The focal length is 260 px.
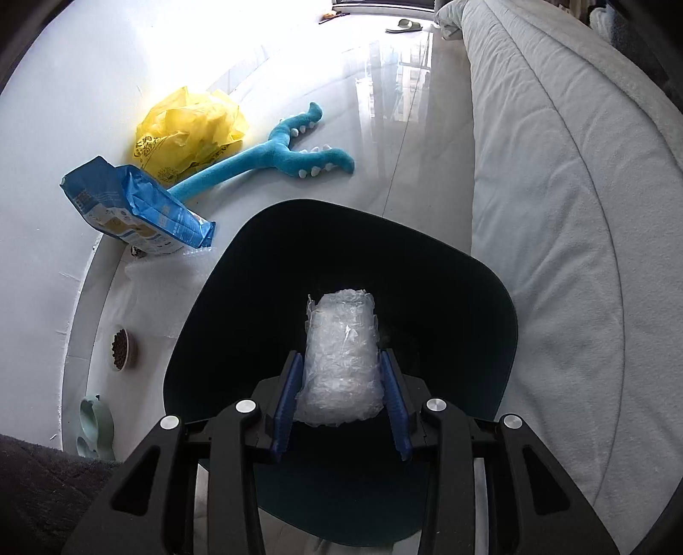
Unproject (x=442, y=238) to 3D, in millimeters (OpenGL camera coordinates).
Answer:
(193, 95, -468)

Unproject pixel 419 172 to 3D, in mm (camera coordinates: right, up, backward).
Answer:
(173, 254, -521)

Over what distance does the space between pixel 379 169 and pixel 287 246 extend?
40.9 centimetres

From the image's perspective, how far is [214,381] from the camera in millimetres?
205

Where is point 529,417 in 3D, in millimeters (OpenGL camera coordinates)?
(92, -63, -91)

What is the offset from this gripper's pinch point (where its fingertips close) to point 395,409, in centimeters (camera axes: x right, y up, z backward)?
(1.8, -0.6, 4.6)

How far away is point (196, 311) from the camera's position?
0.577 ft

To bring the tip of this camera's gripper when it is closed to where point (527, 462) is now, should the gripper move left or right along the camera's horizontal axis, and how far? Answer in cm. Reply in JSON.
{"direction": "right", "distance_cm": 5.3}

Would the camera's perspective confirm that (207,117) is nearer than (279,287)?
No

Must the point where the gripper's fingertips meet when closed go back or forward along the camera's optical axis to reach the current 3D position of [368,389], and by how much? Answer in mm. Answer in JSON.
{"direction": "back", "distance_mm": 27}

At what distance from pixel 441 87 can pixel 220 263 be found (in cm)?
88.7

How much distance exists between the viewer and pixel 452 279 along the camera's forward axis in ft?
0.559

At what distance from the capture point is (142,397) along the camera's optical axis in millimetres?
429

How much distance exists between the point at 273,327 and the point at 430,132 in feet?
1.979

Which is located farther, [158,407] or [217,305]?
[158,407]

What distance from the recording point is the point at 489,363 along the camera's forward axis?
15.4 centimetres

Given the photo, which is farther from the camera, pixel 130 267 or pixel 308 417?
pixel 130 267

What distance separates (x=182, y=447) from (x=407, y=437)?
68 mm

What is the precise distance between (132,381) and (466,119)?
1.105 m

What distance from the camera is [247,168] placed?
1.808 ft

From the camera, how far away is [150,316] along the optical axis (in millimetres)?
486

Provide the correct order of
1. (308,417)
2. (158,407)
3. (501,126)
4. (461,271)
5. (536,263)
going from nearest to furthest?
(308,417) → (536,263) → (461,271) → (501,126) → (158,407)

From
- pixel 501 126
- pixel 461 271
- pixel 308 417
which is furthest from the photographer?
pixel 501 126

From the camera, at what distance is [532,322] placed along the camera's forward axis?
122 mm

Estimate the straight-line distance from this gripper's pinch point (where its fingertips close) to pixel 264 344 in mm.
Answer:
176

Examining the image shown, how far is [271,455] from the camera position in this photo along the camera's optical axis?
0.208 ft

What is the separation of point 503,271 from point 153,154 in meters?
0.753
